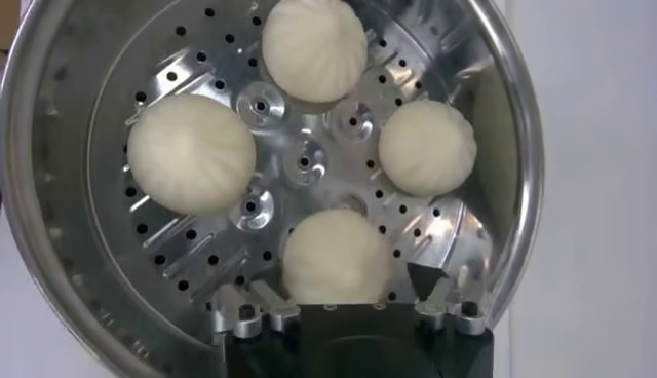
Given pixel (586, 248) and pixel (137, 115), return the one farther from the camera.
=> pixel (586, 248)
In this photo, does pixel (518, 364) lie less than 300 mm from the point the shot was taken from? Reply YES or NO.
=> NO
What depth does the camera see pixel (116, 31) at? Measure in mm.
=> 207
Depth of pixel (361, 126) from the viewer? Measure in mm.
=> 268
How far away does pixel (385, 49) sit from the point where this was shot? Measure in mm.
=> 276
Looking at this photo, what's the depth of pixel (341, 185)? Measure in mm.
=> 262
